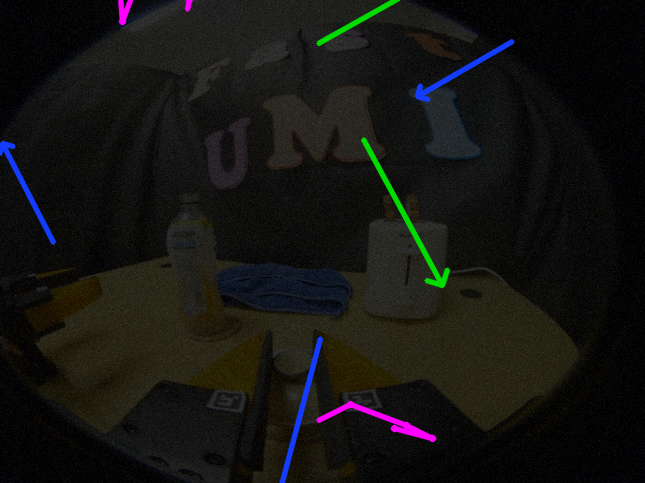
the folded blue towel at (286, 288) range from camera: 16.2 inches
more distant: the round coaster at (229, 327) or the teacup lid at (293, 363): the round coaster
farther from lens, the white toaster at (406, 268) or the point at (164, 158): the point at (164, 158)
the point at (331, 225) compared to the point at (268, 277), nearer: the point at (268, 277)
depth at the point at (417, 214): 16.4 inches
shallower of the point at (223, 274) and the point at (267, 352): the point at (267, 352)
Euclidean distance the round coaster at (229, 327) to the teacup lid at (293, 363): 8.7 inches
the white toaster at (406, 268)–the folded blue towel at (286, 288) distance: 9.1 inches
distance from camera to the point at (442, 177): 21.7 inches
